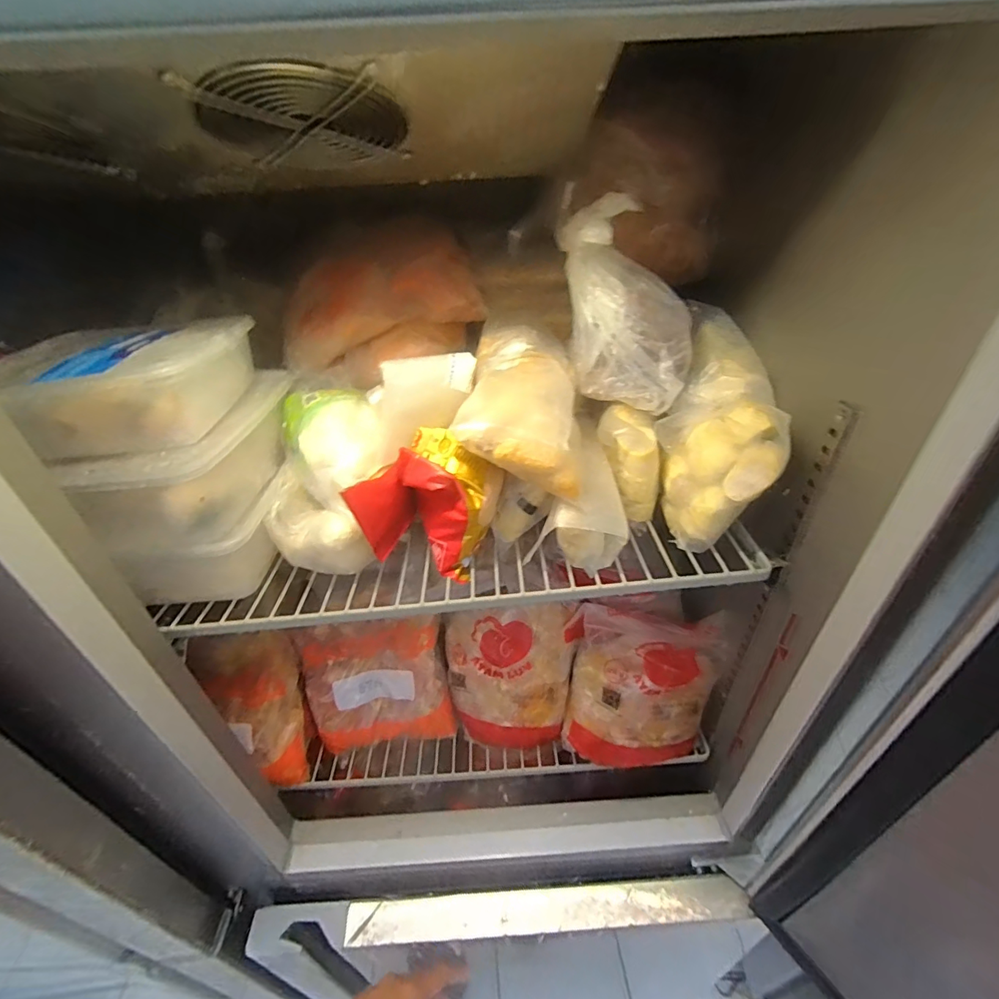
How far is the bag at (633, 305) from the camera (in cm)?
38.1
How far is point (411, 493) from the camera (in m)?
0.357
